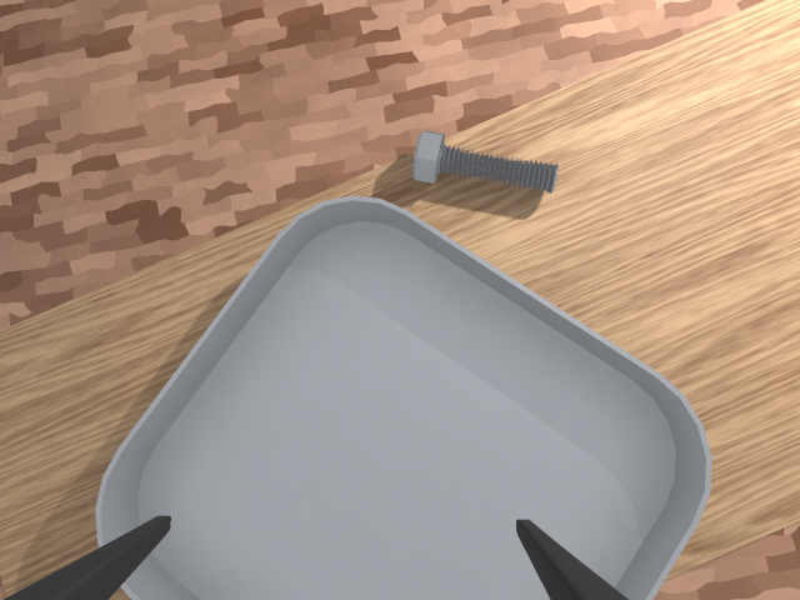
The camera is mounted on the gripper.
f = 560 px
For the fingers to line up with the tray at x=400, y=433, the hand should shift 18 mm right.
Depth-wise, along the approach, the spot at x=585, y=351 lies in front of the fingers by 217 mm.
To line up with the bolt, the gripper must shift right.
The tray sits 355 mm from the camera.
